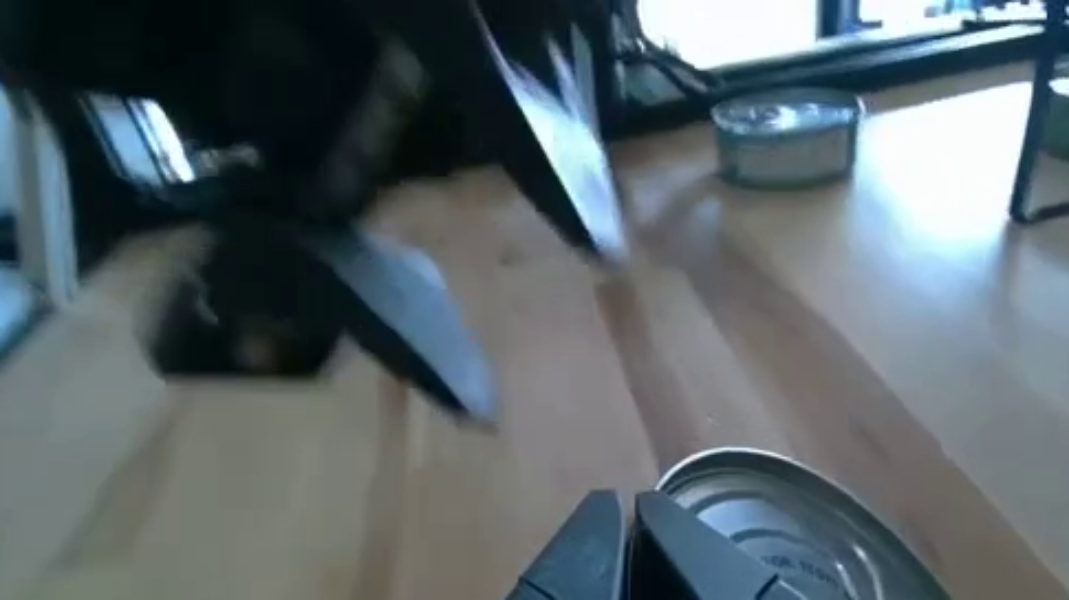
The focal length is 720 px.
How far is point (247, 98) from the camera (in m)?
0.167
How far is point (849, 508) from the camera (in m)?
0.144
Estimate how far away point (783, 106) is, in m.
0.436
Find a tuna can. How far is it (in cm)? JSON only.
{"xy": [761, 497], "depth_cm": 14.2}
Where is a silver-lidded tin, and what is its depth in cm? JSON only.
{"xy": [785, 131], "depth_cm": 40.0}
